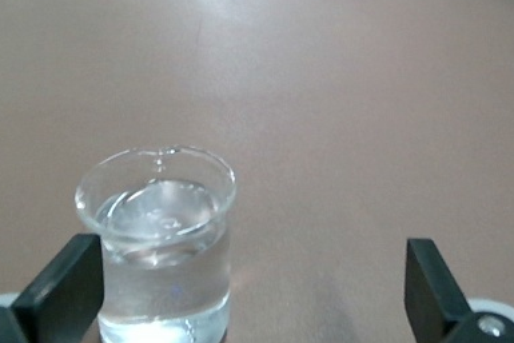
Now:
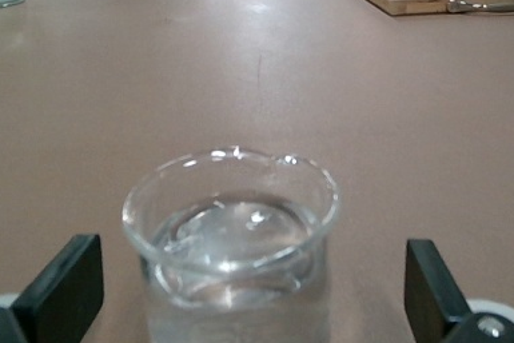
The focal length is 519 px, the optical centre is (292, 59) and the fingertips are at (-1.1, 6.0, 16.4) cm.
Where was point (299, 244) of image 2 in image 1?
[208, 220]
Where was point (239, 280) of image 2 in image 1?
[163, 247]
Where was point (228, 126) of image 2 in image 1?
[169, 92]
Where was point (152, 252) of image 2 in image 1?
[99, 228]
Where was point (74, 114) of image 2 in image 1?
[27, 77]
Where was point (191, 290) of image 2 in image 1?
[127, 252]
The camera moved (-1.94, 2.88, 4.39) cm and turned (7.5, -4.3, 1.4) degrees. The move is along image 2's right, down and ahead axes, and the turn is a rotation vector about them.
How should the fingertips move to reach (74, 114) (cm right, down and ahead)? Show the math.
Same point in image 1: (27, 77)
Lens distortion: small
With the camera's turn undone = (27, 77) rotated by (-7.5, 4.3, -1.4) degrees = (73, 150)
Parallax in y = 150 - 114 = 36 px
Pixels from centre = 150 - 59 = 91 px
Depth = (focal length · move down - pixels from centre · move ahead) / parallax = (519 · 2.88 - 91 · 4.39) / 36 = (1494.72 - 399.49) / 36 = 1095.23 / 36 = 30.4 cm
Right of the camera ≈ -12.9 cm
Down from the camera ≈ 3.2 cm
Offset = (right, down, depth) - fingertips = (-12.9, 3.2, 30.4) - (-1.1, 6.0, 16.4) = (-11.8, -2.8, 14.0) cm
Is that point where the fingertips would close? no
